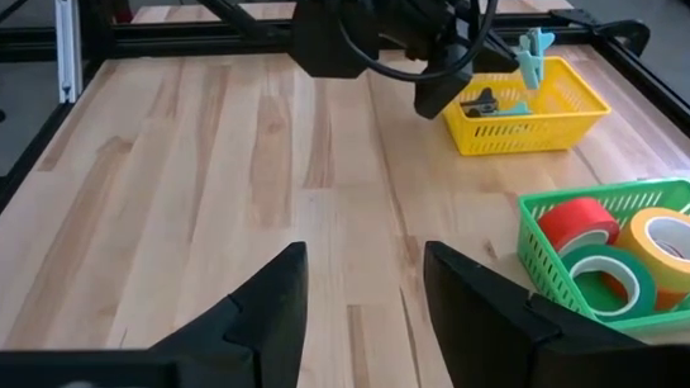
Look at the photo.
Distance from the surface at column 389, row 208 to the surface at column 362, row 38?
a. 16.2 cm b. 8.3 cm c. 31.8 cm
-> a. 16.2 cm
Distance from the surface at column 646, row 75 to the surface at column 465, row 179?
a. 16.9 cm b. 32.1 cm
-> b. 32.1 cm
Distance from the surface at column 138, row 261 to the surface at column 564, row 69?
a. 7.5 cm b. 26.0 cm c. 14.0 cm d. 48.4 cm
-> d. 48.4 cm
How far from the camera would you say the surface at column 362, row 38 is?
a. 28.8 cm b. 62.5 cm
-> a. 28.8 cm
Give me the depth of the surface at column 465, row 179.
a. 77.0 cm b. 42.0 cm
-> b. 42.0 cm
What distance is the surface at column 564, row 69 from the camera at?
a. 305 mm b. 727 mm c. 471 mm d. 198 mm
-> c. 471 mm
